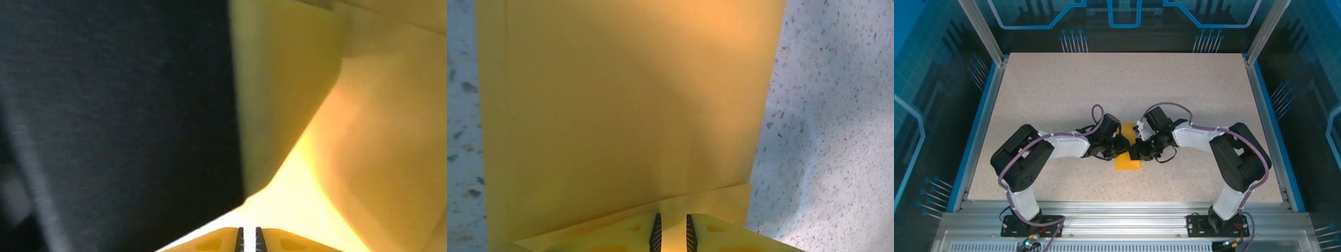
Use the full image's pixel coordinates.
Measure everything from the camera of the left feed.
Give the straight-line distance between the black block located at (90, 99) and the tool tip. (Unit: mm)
The black block located at (90, 99) is 62 mm away.
